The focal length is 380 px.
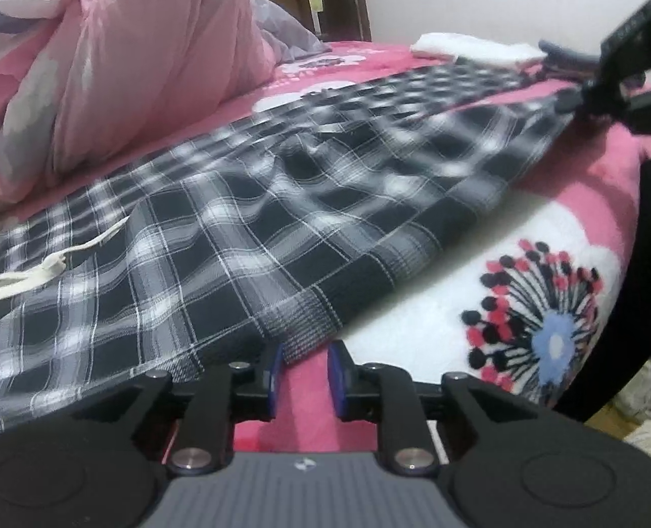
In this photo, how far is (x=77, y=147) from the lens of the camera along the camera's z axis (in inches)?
17.29

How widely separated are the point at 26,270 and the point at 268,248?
0.756 ft

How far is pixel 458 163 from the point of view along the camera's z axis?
11.87 inches

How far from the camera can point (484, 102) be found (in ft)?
1.500

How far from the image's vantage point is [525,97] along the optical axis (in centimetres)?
47.0

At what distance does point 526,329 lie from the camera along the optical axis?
0.604 feet

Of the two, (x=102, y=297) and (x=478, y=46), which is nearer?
(x=102, y=297)

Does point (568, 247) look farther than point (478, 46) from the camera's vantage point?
No

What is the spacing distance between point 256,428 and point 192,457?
98 mm

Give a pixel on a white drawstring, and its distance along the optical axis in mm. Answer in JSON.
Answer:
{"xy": [22, 279], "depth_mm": 249}

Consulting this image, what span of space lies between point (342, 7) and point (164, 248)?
10.002 ft

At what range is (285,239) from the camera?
0.242m

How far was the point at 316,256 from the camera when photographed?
0.740 feet

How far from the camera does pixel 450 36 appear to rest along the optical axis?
30.97 inches

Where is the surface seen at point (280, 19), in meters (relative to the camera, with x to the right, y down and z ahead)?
(-0.124, -0.721, 0.941)

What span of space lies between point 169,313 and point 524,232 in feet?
0.753

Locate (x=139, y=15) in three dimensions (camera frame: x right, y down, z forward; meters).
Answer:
(-0.236, -0.323, 0.366)

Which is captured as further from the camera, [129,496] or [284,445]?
[284,445]
